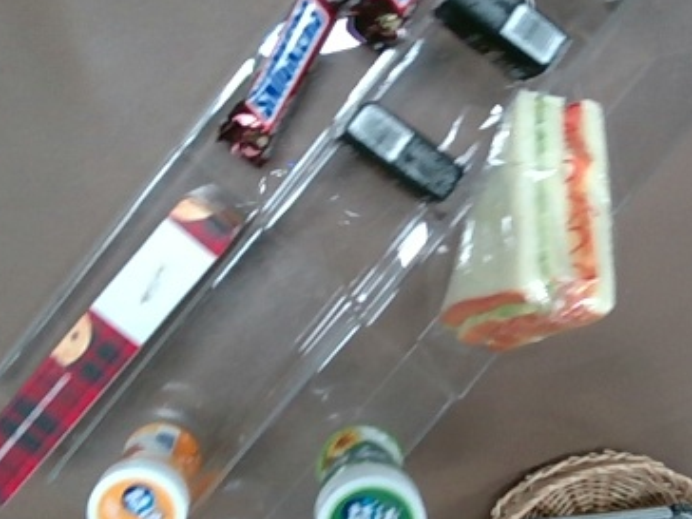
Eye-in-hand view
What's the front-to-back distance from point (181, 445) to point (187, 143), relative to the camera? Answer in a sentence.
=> Taking point (181, 445) as the reference, point (187, 143) is farther away by 81 mm.
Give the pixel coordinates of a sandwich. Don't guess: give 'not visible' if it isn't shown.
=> (538, 221)
